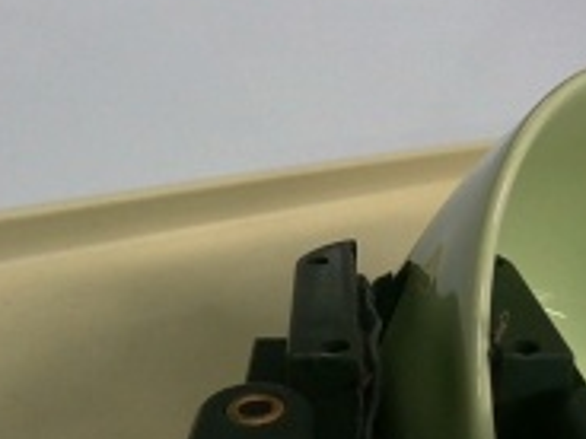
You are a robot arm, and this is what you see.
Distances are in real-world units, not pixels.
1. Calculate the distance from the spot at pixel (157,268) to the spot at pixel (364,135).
10.2 cm
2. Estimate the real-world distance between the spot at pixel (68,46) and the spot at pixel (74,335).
10.4 cm
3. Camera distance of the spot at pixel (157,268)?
19.1 cm
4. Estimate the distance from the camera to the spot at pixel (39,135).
20.7 cm
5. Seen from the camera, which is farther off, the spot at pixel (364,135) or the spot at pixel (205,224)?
the spot at pixel (364,135)
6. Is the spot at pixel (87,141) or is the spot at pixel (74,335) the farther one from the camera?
the spot at pixel (87,141)
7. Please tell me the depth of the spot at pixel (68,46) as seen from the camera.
23.1 cm
